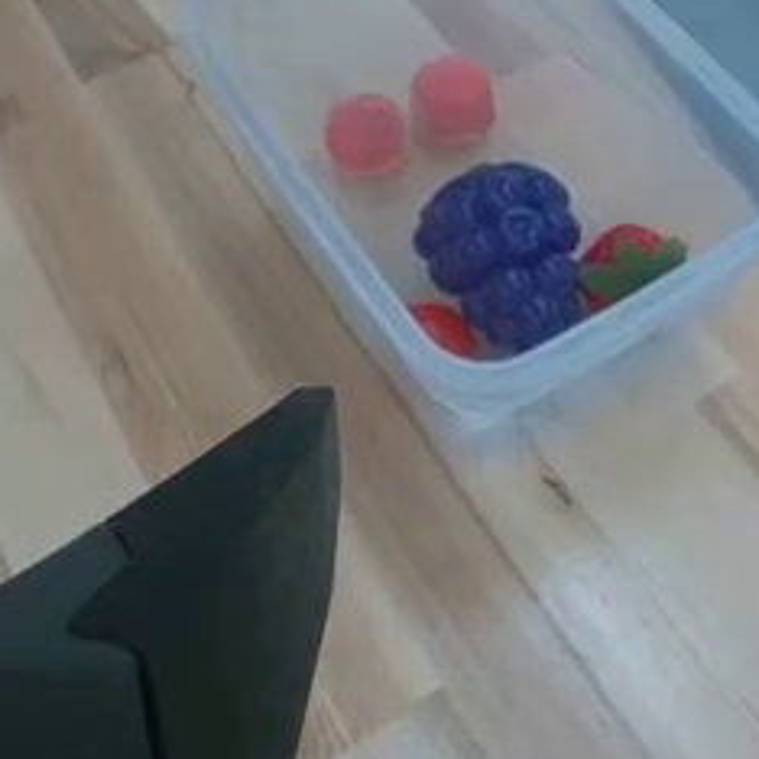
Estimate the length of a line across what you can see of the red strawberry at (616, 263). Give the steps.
Real size ≈ 2.8 cm
Opposite edges: (585, 282), (664, 236)
Size in the image = sqrt((664 - 585)^2 + (282 - 236)^2) = 91 px
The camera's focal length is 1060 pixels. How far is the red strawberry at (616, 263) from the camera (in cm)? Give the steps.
Depth = focal length * real size / size in the image = 1060 * 2.8 / 91 = 32.6 cm
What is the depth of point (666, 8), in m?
0.419
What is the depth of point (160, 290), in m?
0.353
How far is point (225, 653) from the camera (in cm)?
7.0
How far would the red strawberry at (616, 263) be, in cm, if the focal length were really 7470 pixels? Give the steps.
Depth = focal length * real size / size in the image = 7470 * 2.8 / 91 = 229.8 cm
